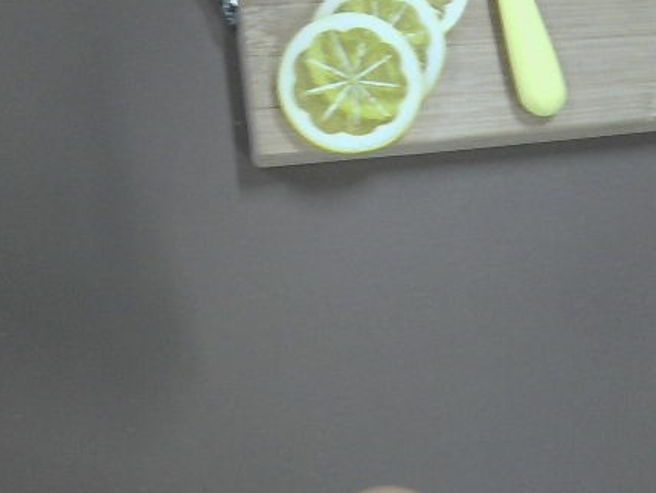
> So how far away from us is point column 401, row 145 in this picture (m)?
0.302 m
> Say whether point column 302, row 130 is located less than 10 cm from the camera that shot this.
no
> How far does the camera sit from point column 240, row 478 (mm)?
282 mm
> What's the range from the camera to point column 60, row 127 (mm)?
296 mm
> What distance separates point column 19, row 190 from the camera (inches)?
11.4 in
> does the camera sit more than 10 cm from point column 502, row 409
yes
